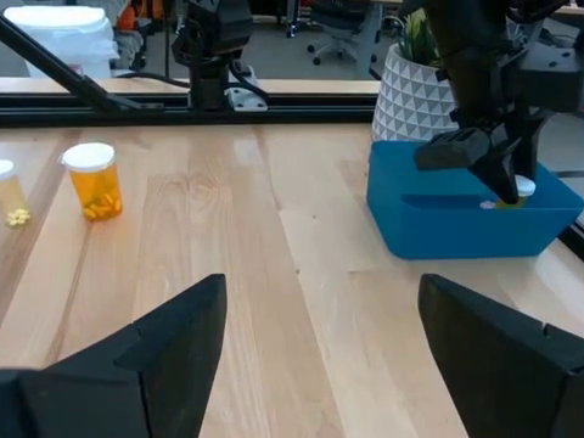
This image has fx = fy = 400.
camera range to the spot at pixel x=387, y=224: 38.7cm
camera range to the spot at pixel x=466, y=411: 8.4cm
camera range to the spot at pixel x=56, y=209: 39.6cm
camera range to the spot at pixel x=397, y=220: 36.2cm
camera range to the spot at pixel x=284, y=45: 361.6cm
